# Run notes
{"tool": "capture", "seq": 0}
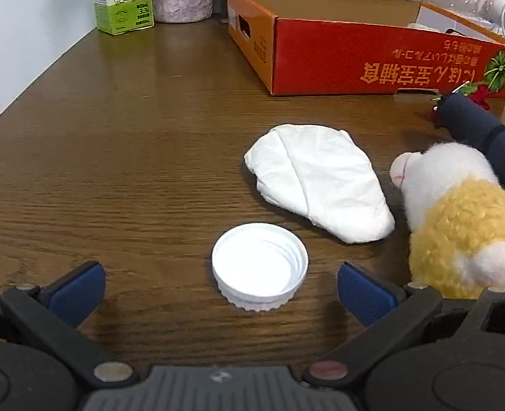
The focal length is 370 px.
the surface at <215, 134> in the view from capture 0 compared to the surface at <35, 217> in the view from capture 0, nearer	surface at <35, 217> in the view from capture 0
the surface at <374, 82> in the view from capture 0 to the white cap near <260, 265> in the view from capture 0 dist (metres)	0.248
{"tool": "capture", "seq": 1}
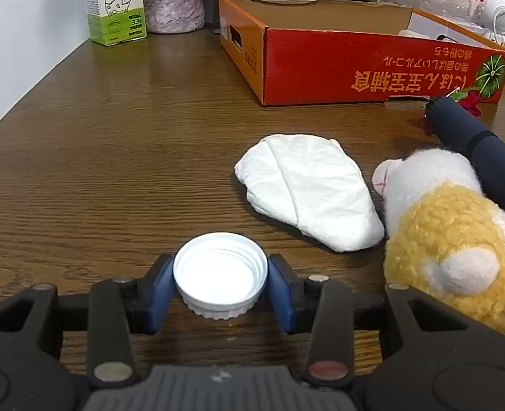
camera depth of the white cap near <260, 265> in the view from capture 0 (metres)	0.155
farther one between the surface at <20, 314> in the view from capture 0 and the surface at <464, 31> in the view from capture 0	surface at <464, 31> in the view from capture 0
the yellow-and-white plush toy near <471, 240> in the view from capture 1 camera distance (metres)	0.117
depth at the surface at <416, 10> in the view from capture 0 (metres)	0.501
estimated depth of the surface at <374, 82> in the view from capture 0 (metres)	0.324
